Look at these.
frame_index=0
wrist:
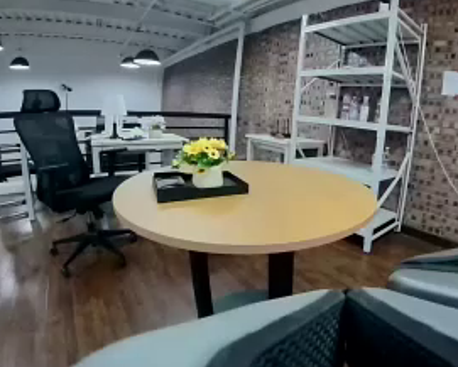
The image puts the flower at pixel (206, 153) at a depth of 93 cm.
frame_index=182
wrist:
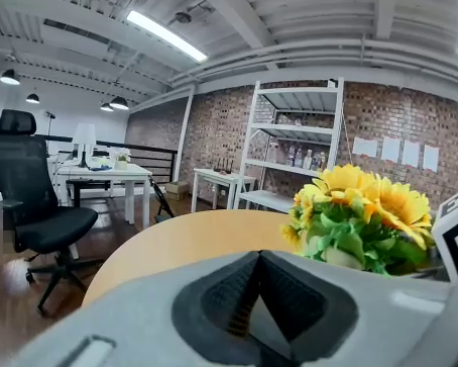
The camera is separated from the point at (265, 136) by 231 cm.
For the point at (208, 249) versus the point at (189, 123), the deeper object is the point at (189, 123).
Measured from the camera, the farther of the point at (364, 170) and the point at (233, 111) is the point at (233, 111).
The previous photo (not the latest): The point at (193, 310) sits 149 cm from the camera.
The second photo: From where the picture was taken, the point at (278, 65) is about 207 cm away.
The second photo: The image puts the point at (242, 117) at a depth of 258 cm.
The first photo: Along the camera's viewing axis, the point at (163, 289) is 169 cm out.
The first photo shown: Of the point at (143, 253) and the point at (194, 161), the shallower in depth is the point at (194, 161).
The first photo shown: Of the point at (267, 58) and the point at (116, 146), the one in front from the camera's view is the point at (116, 146).
